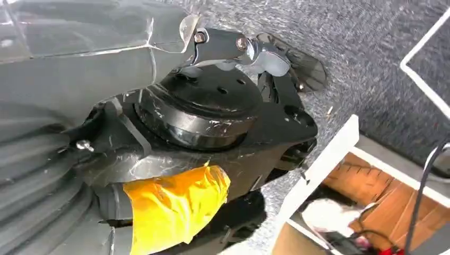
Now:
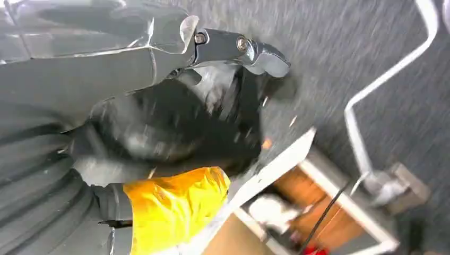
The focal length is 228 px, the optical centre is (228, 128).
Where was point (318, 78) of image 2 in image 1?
[349, 57]
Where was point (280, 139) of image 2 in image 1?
[320, 136]
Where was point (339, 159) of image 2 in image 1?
[394, 141]
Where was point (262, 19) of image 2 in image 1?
[274, 13]
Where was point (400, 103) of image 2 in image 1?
out of view
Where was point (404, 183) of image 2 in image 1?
out of view
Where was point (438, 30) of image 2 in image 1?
out of view
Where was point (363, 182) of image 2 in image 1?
[431, 161]
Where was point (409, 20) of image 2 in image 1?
out of view
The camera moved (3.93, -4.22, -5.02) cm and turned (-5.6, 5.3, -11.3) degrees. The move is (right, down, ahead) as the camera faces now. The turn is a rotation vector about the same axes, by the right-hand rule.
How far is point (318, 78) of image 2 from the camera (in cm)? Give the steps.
Same point in image 1: (349, 57)
Lens distortion: small
Without the rotation = (349, 57) rotated by (5.6, -5.3, 11.3) degrees = (340, 59)
Parallax in x = 340 - 318 = 22 px
Pixels from centre = 340 - 228 = 112 px
Depth = (focal length * move right - pixels from centre * move ahead) / parallax = (228 * 3.93 - 112 * (-5.02)) / 22 = (896.04 - (-562.24)) / 22 = 1458.28 / 22 = 66.3 cm
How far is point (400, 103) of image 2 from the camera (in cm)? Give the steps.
Same point in image 1: out of view, so can't triangulate
Estimated depth ≈ 58.9 cm
